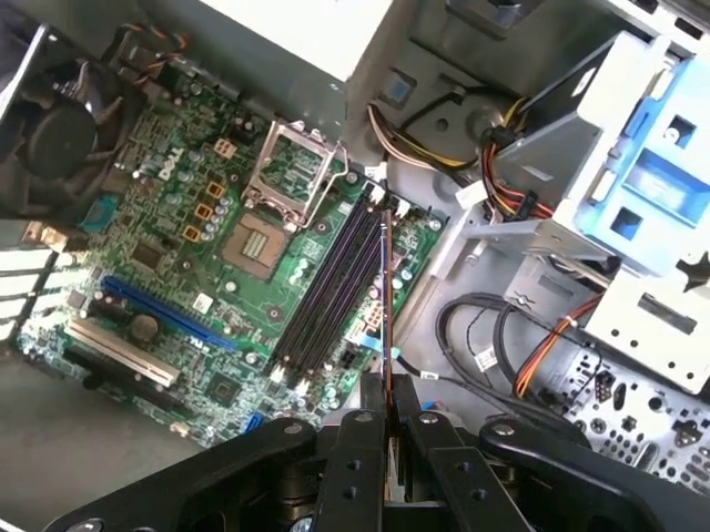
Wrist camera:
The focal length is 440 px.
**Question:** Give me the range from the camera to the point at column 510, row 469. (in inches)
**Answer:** About 4.1 inches.

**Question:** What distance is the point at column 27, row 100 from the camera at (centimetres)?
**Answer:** That's 19.2 centimetres.

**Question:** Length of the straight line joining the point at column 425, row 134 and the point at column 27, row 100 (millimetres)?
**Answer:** Somewhere around 247 millimetres.

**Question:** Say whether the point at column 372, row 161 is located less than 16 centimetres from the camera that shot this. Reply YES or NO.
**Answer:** NO.

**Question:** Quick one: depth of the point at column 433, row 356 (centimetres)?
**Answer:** That's 35.2 centimetres.

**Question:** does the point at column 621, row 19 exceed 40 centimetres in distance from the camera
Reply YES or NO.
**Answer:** NO.

